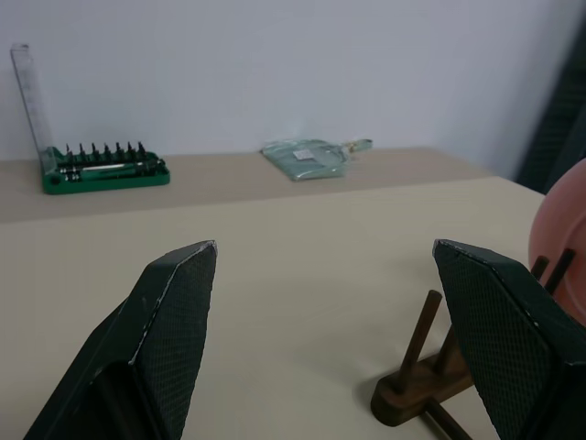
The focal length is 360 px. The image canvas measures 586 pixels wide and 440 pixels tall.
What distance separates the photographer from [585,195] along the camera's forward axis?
245mm

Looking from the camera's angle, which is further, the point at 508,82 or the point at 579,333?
the point at 508,82

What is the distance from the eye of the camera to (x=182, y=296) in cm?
7.6

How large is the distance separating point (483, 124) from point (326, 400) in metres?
0.909

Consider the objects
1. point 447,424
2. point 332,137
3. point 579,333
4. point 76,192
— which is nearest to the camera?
point 579,333

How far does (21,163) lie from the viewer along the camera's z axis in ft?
1.580

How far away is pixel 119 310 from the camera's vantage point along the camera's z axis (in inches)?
2.60

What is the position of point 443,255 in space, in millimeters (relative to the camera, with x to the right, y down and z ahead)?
(41, 9, 98)

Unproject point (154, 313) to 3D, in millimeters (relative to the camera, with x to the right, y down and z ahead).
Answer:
(-25, 16, 64)

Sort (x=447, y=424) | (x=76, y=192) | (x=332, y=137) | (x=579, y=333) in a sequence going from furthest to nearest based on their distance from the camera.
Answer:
(x=332, y=137) → (x=76, y=192) → (x=447, y=424) → (x=579, y=333)

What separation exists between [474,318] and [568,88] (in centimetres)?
114.0

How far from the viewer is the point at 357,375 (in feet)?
0.797

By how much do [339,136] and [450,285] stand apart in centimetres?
66.7

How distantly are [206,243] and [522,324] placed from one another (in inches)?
2.93

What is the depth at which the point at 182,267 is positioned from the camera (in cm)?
7.8

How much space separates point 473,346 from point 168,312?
0.216 ft

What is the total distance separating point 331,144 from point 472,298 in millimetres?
606

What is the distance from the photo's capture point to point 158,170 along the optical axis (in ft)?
1.619

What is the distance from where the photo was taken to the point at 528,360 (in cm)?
6.2

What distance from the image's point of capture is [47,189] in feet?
1.368

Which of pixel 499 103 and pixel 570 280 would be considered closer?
pixel 570 280

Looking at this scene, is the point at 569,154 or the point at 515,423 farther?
the point at 569,154

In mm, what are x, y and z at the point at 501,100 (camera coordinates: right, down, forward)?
(527, -307, 904)
